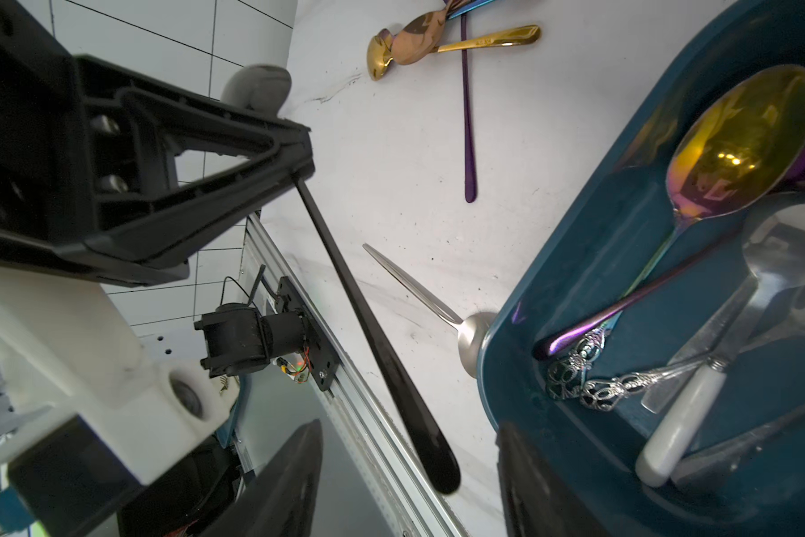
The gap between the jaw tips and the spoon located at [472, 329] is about 7 inches.
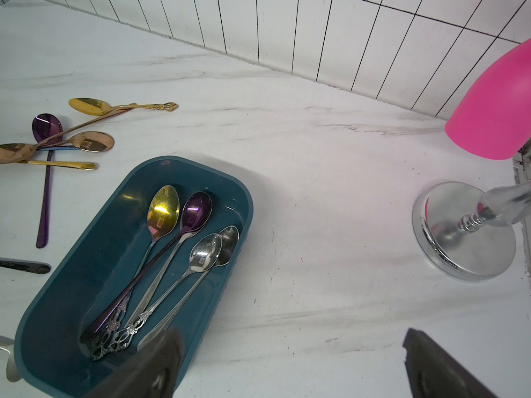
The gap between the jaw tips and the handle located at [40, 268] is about 15 inches.
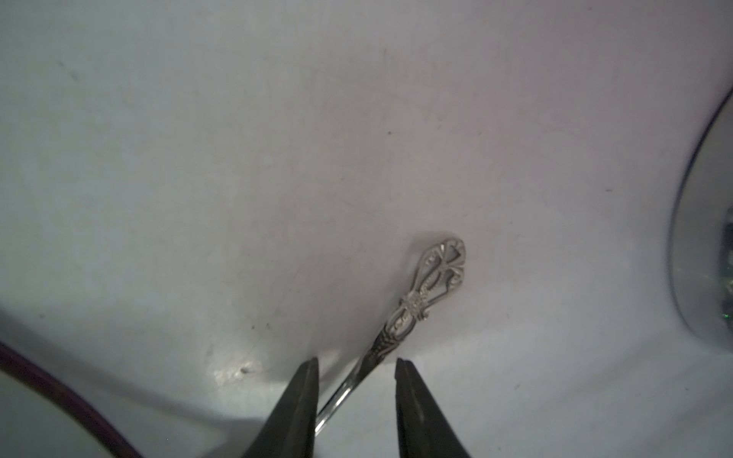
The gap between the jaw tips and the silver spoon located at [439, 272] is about 2 inches.
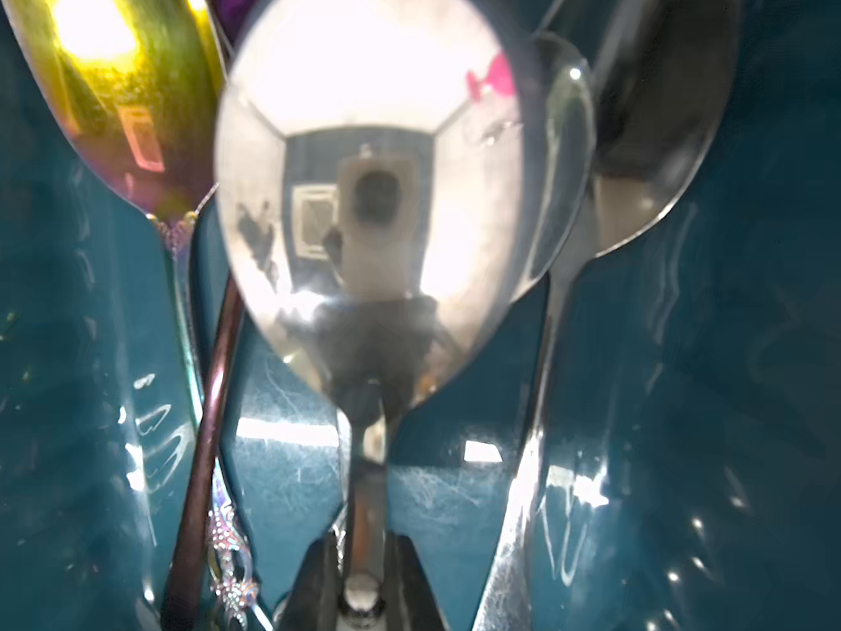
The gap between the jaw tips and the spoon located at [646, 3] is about 4 inches.
